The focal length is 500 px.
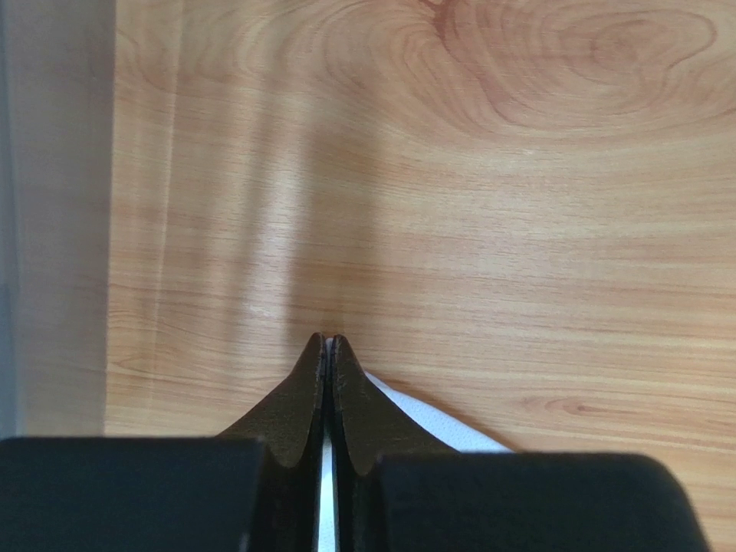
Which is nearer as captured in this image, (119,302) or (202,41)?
(202,41)

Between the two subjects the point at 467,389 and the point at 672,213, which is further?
the point at 467,389

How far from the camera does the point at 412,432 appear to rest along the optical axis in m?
0.082

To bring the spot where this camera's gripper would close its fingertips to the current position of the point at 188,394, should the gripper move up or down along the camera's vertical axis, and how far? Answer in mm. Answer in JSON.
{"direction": "down", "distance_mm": 19}

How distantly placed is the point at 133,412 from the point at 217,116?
104 mm

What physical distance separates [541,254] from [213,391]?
109 mm

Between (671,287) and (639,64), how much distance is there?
61mm

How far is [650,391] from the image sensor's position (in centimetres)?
15.7

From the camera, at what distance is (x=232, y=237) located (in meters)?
0.138

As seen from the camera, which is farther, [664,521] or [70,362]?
[70,362]

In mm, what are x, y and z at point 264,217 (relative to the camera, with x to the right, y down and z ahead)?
(-29, -16, 136)

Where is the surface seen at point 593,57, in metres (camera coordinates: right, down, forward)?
(0.052, -0.051, 0.120)

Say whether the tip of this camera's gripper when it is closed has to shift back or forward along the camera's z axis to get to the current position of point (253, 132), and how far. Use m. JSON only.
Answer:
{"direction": "back", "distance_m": 0.022}

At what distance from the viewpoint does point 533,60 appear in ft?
0.395

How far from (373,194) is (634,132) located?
6.6cm

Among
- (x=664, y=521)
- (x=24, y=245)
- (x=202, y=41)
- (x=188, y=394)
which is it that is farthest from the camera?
(x=188, y=394)

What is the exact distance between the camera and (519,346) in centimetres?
15.1

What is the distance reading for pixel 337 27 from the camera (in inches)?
4.62

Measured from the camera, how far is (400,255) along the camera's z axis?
0.459ft

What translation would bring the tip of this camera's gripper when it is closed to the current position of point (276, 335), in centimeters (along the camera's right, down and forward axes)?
(-1.6, -0.2, 0.2)

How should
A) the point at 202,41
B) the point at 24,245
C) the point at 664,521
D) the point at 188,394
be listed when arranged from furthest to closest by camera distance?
the point at 188,394 → the point at 24,245 → the point at 202,41 → the point at 664,521

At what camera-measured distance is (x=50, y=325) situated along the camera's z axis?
0.487 ft

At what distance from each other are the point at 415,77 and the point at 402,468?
0.355 ft

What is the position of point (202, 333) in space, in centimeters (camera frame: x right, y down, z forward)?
(-5.2, 1.8, 15.1)

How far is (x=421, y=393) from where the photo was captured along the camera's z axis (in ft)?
0.519

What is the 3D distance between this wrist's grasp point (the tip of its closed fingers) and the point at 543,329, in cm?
6.3

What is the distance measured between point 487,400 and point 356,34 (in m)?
0.112
